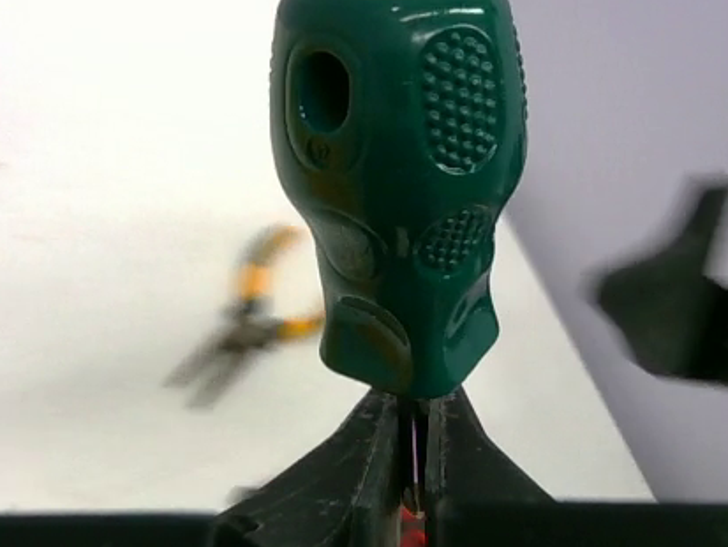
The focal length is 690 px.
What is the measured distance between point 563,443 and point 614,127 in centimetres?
36.1

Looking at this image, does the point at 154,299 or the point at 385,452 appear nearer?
the point at 385,452

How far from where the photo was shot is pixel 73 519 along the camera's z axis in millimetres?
35

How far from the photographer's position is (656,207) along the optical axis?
73.0 centimetres

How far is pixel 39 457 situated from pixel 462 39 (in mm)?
305

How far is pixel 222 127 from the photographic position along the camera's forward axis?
1.692 feet

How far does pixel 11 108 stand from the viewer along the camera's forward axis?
0.408 m

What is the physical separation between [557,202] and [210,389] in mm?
533

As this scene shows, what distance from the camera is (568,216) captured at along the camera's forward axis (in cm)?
79.6

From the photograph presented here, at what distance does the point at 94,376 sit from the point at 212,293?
9.5 centimetres

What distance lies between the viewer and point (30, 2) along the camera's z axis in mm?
454

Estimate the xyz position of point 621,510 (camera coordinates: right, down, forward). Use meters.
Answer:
(0.013, 0.012, 0.032)

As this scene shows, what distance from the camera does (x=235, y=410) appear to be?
407 mm

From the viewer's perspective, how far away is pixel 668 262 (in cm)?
26.6

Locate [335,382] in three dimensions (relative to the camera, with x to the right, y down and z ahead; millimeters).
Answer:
(-18, 74, 470)

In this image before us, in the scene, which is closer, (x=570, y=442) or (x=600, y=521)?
(x=600, y=521)

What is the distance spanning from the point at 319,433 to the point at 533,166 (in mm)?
503

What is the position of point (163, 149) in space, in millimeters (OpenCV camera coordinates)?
(-128, -79, 467)

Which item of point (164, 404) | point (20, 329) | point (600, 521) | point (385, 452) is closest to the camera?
point (600, 521)

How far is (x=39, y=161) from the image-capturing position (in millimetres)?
403

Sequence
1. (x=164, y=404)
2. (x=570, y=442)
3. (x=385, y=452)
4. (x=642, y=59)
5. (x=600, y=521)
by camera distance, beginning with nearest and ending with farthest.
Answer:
(x=600, y=521), (x=385, y=452), (x=164, y=404), (x=570, y=442), (x=642, y=59)

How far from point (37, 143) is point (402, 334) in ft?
1.158

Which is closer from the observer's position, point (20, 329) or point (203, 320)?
point (20, 329)
